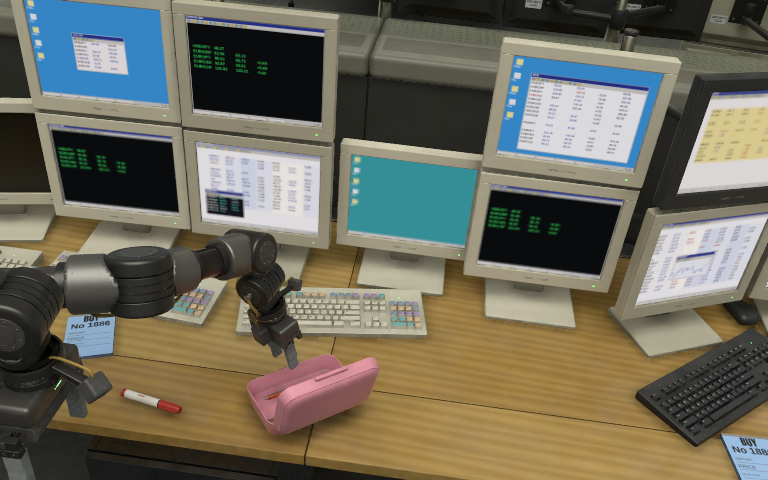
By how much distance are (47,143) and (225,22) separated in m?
0.584

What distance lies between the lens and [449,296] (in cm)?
182.8

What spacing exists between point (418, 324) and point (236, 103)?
680 millimetres

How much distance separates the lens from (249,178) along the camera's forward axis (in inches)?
67.98

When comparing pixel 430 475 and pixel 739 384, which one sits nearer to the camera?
pixel 430 475

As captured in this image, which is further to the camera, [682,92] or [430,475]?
[682,92]

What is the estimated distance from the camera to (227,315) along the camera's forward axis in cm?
169.5

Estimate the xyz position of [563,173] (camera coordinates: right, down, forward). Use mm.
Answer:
(409, -151, 1579)

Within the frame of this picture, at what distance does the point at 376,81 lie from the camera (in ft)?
6.541

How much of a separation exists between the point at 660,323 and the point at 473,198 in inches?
22.90

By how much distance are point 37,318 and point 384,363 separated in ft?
3.223

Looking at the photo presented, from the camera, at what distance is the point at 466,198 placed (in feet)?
5.649

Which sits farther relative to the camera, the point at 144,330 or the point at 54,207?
the point at 54,207

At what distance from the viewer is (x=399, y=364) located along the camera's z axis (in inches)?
62.90

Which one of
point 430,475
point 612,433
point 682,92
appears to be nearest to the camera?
point 430,475

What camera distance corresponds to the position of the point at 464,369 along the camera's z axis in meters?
1.600

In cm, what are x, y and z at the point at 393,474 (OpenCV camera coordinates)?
(1.9, 46.0, 136.2)

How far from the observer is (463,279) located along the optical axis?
1.897 metres

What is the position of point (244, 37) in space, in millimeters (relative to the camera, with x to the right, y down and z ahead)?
(-308, -448, 1534)

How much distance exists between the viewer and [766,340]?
5.708ft

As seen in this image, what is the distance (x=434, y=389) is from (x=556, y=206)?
0.514 m

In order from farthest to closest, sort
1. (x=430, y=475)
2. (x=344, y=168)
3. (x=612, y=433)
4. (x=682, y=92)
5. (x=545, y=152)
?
(x=682, y=92)
(x=344, y=168)
(x=545, y=152)
(x=612, y=433)
(x=430, y=475)

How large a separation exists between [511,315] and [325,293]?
1.558 ft
